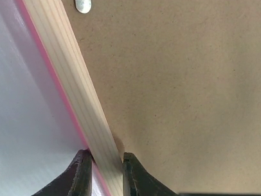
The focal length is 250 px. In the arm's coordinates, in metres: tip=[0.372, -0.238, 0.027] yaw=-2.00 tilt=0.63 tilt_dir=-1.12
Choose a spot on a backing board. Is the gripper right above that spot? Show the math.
Backing board: at (195, 80)
Spot straight below the gripper: (106, 156)
Offset right in the image ≈ 0.064 m
Offset up in the image ≈ 0.040 m
Image right, in the arm's axes = (cos(yaw), sin(yaw)) = (cos(-2.00), sin(-2.00)) = (-0.416, -0.909)
Image up, in the arm's axes = (-sin(yaw), cos(yaw)) = (0.909, -0.416)
Move = offset right × image right + offset up × image up = 0.064 × (-0.416, -0.909) + 0.040 × (0.909, -0.416) = (0.010, -0.075) m
New position = tip + move = (0.372, -0.238) + (0.010, -0.075) = (0.382, -0.313) m
Distance to move = √(0.010² + (-0.075)²) = 0.076 m
Lined up (within 0.02 m)? 0.076 ≥ 0.02, so no
